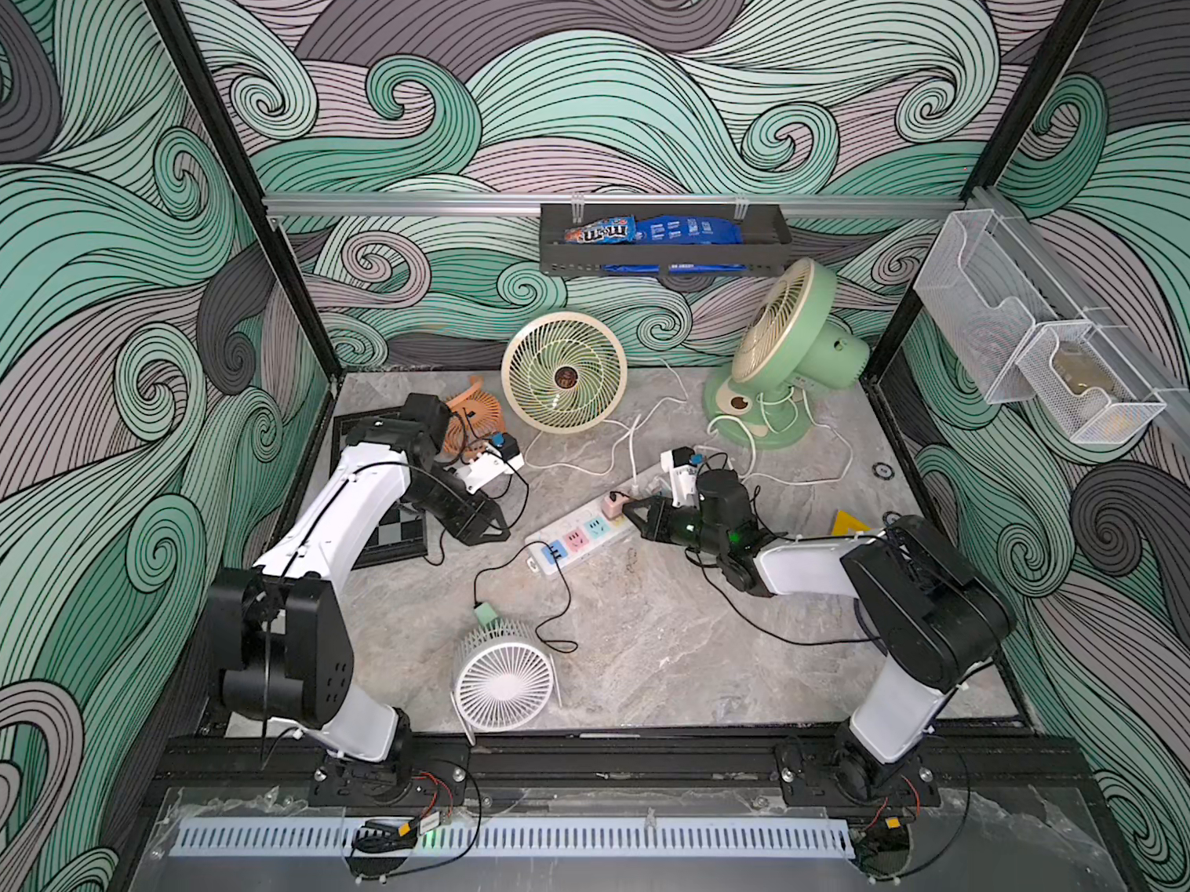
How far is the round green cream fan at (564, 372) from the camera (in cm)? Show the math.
Real size ~ 22.6 cm
Edges: (521, 415), (608, 329)
Size in pixels = sqrt((608 - 521)**2 + (415 - 329)**2) = 122 px
Focal length ~ 570 px
Depth = focal length * real size / size in pixels = 570 * 22.6 / 122 = 105.6 cm
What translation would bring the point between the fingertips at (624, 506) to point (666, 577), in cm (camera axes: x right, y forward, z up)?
7.0, 0.8, -11.8
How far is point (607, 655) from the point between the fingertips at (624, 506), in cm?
22.5
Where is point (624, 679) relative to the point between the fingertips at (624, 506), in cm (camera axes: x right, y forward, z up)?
-0.6, -9.2, -23.7
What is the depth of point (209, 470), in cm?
86.2
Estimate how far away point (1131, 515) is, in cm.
69.7
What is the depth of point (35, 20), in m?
0.593
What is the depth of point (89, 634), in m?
0.651
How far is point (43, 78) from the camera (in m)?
0.601
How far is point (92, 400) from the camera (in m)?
0.659
